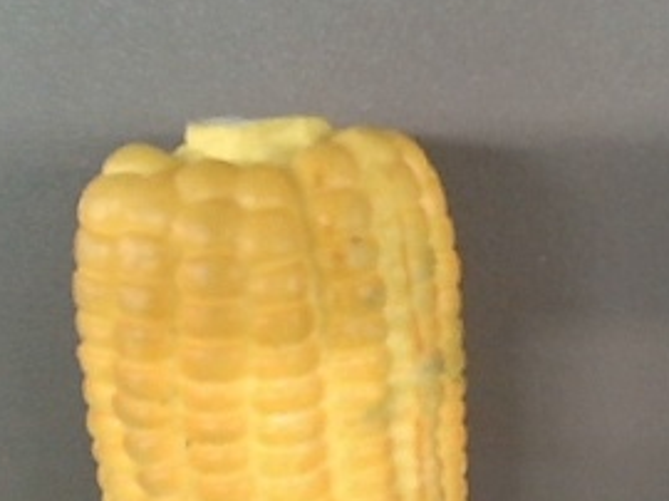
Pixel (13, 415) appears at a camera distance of 16.2 centimeters.
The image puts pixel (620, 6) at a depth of 13.7 centimeters.
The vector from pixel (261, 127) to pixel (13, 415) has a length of 7.4 centimeters.
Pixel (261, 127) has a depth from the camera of 11.9 centimeters.
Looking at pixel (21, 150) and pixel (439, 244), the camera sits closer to pixel (439, 244).
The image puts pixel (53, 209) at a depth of 15.4 centimeters.
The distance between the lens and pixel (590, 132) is 14.2 centimeters.
